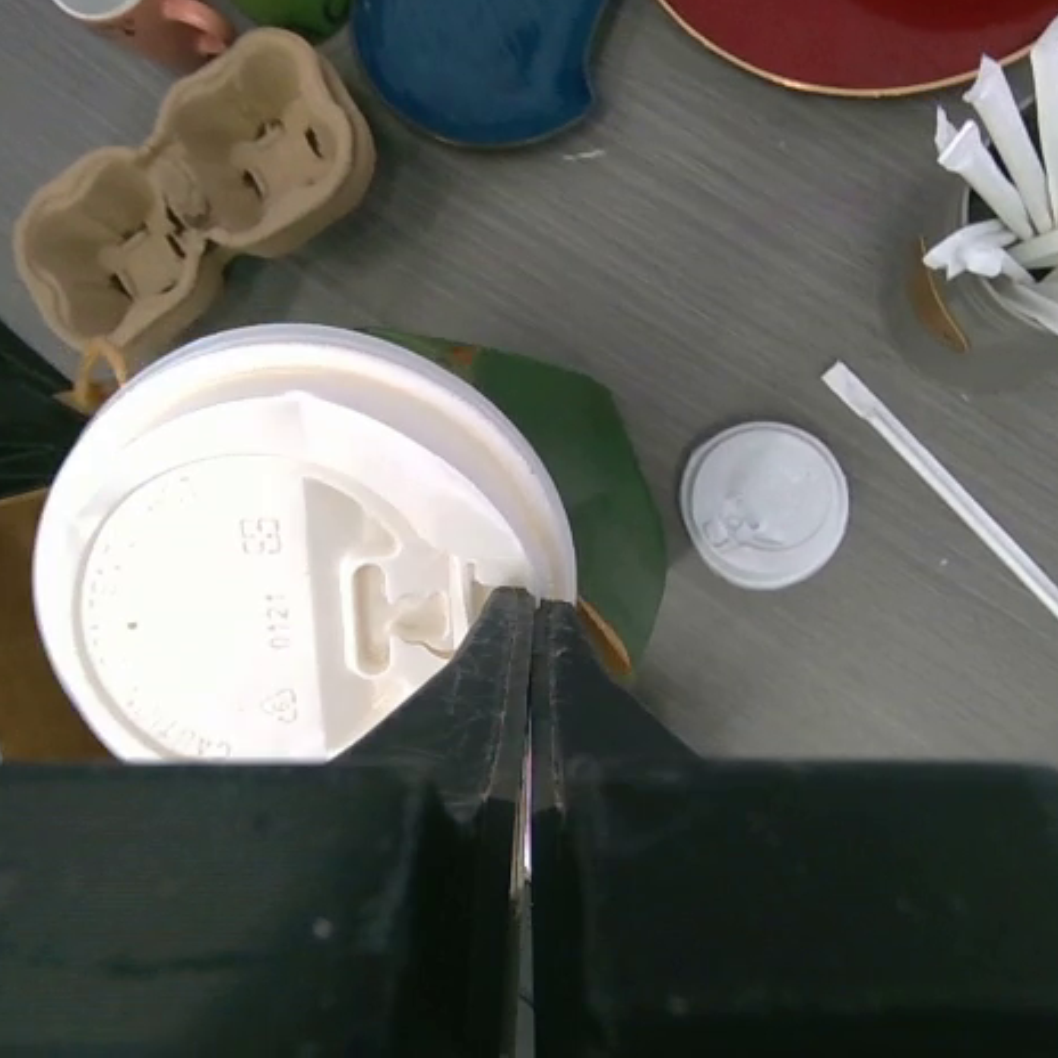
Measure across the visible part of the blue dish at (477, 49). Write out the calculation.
True size ≈ 13.6 cm
Edges: (359, 54), (589, 54)
Apparent size = 589 - 359 = 230 px
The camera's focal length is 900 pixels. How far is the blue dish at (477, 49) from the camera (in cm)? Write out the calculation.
Distance from the camera = focal length × true size / apparent size = 900 × 13.6 / 230 = 53.2 cm
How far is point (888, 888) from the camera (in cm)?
3.1
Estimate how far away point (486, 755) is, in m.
0.08
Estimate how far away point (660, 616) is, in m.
0.52
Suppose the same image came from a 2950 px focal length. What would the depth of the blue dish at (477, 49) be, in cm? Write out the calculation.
Distance from the camera = focal length × true size / apparent size = 2950 × 13.6 / 230 = 174.4 cm
